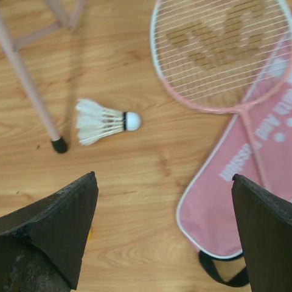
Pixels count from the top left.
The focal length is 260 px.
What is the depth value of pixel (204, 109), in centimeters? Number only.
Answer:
34.9
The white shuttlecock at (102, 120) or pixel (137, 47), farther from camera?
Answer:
pixel (137, 47)
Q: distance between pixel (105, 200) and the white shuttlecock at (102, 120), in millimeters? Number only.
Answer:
112
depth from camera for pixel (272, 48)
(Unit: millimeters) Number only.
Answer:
345
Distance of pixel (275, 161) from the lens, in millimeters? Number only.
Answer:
320
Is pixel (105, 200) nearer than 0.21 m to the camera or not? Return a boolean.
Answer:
False
